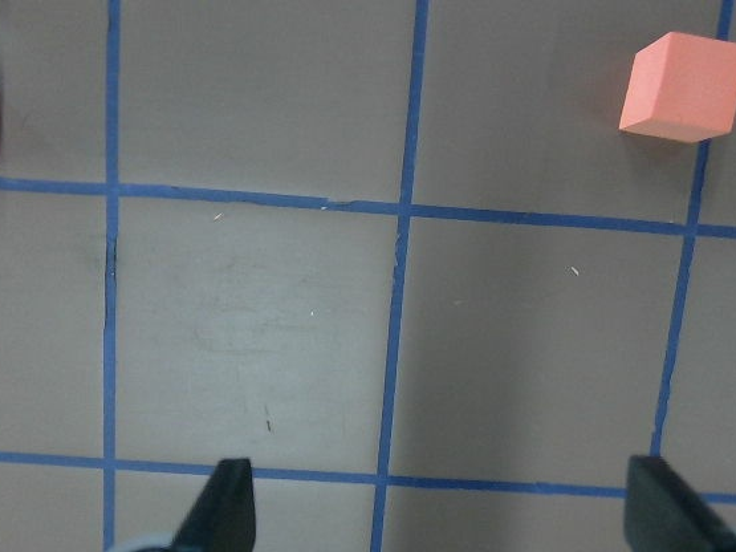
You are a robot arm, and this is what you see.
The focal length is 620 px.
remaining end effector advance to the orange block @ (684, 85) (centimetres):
32.2
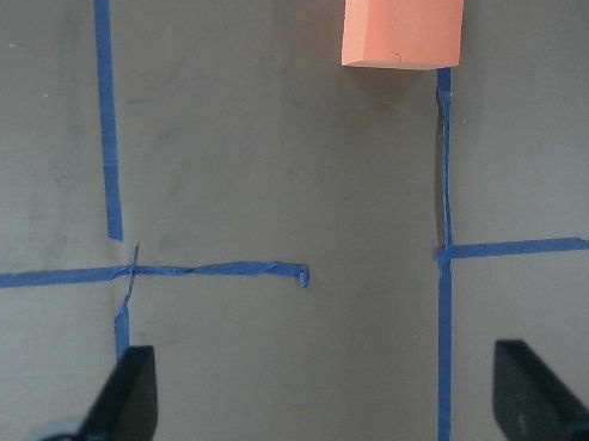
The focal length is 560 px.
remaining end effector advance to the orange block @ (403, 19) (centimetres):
18.2
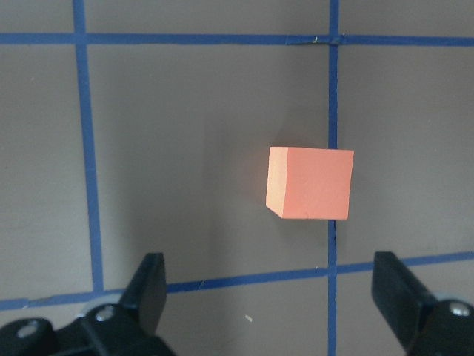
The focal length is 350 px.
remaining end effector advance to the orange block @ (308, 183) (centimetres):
14.4
